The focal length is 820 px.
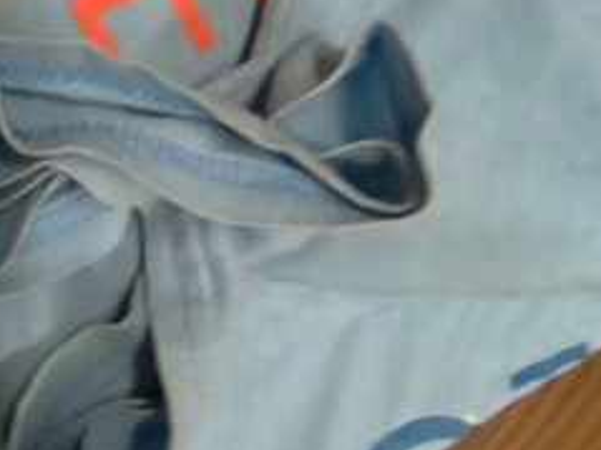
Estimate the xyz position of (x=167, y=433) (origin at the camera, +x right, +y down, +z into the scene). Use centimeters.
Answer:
(-3.4, 5.4, 20.6)

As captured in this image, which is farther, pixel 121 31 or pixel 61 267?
pixel 121 31

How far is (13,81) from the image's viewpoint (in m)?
0.163

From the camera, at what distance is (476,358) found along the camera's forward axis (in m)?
0.275

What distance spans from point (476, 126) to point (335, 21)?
0.051m

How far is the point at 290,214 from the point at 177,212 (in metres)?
0.039

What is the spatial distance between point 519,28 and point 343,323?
0.095m

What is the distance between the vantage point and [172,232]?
0.685ft

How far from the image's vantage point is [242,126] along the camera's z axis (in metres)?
0.178

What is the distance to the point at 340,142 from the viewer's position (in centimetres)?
20.2

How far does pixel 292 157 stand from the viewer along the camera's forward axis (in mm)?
183

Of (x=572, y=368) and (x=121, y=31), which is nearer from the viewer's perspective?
(x=121, y=31)

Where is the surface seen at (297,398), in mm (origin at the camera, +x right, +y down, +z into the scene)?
(-1, 52, 249)

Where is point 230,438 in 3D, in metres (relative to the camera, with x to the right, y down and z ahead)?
(-0.021, 0.064, 0.241)

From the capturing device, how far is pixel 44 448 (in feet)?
0.649

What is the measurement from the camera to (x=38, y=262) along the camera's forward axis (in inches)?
7.32

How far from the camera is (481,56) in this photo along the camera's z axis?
9.60 inches

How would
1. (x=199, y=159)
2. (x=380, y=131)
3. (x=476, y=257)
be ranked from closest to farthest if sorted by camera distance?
(x=199, y=159) < (x=380, y=131) < (x=476, y=257)

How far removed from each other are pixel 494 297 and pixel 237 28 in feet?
0.384

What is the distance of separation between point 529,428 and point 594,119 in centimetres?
10.7

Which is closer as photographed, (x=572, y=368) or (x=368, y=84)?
(x=368, y=84)

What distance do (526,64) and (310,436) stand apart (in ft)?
0.403

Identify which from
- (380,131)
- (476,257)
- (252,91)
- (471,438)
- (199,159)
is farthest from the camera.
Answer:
(471,438)
